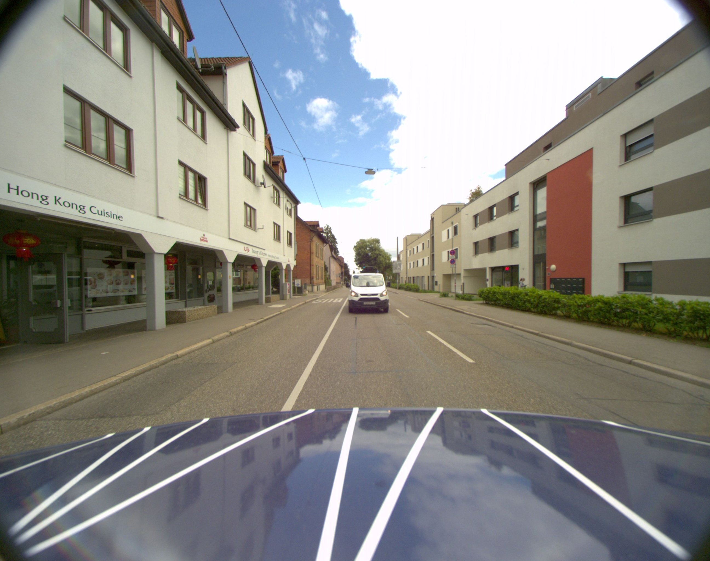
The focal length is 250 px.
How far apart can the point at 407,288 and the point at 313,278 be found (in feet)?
44.4

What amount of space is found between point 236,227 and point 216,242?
1.90 m

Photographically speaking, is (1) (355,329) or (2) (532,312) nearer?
(1) (355,329)

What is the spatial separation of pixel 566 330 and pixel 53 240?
16.2m

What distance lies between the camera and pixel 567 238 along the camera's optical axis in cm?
1433

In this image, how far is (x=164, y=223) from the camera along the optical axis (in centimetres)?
816

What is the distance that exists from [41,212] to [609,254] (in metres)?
19.6

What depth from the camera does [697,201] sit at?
880 centimetres

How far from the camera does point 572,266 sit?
550 inches

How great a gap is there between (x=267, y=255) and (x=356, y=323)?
398 inches

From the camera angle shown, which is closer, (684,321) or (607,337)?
(684,321)

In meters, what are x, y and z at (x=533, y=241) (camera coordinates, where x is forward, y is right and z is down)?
(17.27, 12.27, -2.88)

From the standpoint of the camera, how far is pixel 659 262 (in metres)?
9.90

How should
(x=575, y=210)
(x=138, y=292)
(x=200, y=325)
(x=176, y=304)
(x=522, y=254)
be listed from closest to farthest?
(x=200, y=325), (x=138, y=292), (x=176, y=304), (x=575, y=210), (x=522, y=254)

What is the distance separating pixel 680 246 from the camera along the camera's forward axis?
927cm

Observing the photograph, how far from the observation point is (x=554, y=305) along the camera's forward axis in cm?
945

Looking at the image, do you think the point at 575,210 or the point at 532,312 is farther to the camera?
the point at 575,210

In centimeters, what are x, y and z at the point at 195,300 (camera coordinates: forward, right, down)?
(1326, -853, 92)

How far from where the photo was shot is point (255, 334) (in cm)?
838

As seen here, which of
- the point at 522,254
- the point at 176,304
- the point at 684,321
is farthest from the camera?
the point at 522,254

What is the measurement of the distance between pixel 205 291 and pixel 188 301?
53.7 inches

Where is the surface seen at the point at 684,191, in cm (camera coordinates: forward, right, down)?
(912, 1200, -337)

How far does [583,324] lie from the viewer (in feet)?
28.3
